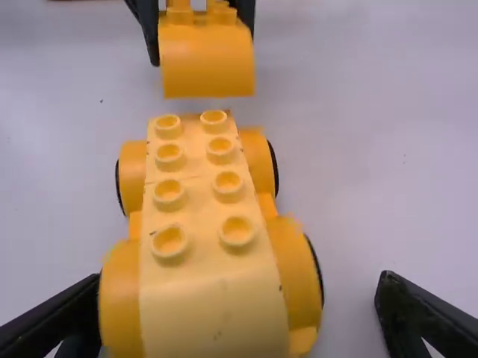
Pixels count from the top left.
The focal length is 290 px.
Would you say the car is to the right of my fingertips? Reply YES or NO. NO
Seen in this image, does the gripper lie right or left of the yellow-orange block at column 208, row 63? right
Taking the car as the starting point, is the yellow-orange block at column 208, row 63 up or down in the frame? up
